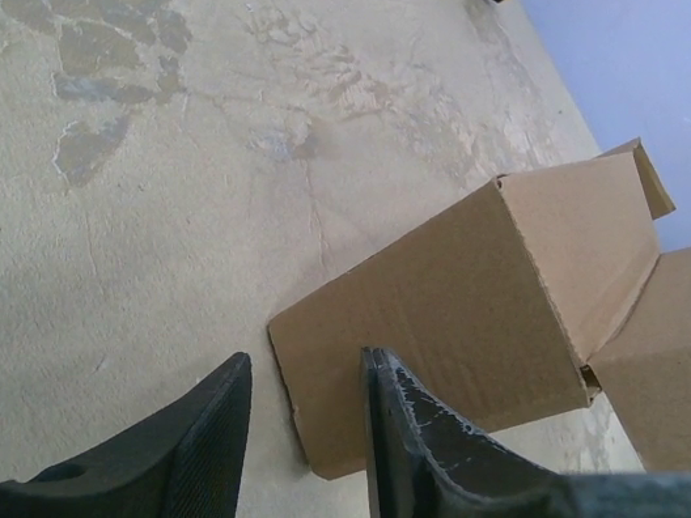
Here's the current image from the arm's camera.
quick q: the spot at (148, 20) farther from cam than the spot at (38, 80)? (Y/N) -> Y
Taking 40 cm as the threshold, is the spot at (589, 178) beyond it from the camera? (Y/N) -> N
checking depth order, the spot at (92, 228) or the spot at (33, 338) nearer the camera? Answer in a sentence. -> For the spot at (92, 228) versus the spot at (33, 338), closer to the camera is the spot at (33, 338).
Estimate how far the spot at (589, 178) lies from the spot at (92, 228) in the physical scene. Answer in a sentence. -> The actual distance between the spot at (92, 228) and the spot at (589, 178) is close to 16.8 cm.
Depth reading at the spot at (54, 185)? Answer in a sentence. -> The estimated depth of the spot at (54, 185) from the camera is 15.4 cm.
